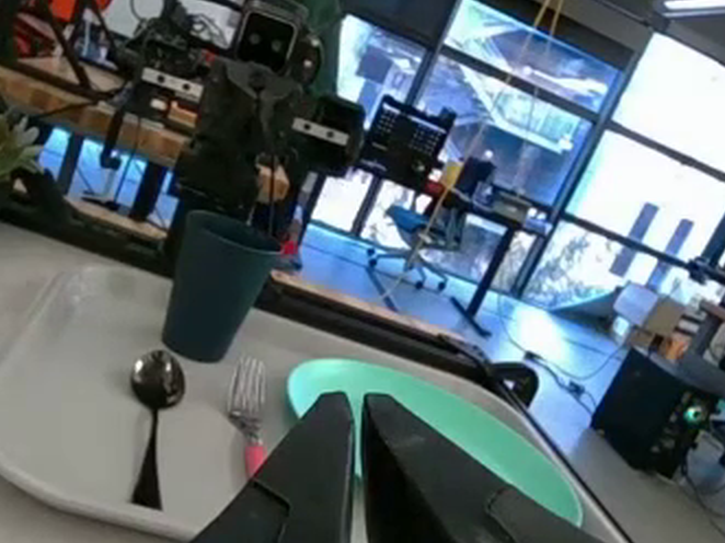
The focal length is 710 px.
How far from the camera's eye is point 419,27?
15.870 ft

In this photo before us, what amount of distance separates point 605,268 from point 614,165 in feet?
2.39

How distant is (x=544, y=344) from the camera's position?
4700mm

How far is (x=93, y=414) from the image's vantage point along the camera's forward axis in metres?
0.43

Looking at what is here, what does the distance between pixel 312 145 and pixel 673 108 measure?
5105mm

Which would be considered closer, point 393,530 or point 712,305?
point 393,530

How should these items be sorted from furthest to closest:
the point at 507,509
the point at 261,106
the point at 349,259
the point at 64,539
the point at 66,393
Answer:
1. the point at 349,259
2. the point at 261,106
3. the point at 66,393
4. the point at 64,539
5. the point at 507,509

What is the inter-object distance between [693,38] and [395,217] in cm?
230.9

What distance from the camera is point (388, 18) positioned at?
4808mm

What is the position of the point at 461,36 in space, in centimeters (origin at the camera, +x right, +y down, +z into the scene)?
(63.2, -154.3, 488.0)

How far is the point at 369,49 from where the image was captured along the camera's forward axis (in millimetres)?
4841

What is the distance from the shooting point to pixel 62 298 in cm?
56.5

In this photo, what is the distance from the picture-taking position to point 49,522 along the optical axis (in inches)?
12.92

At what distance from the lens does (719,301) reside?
12.512 ft

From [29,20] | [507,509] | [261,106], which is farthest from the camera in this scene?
[29,20]

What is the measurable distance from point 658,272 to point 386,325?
4967 millimetres

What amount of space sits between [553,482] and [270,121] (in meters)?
0.37

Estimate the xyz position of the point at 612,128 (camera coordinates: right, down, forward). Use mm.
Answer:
(1691, -974, 5125)

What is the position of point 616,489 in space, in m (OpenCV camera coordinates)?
(1.033, 0.895, 2.980)

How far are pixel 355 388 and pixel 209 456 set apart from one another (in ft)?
0.71

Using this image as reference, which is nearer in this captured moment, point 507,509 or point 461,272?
point 507,509

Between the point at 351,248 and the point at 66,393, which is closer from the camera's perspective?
the point at 66,393

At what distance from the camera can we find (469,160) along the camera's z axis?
462.6cm
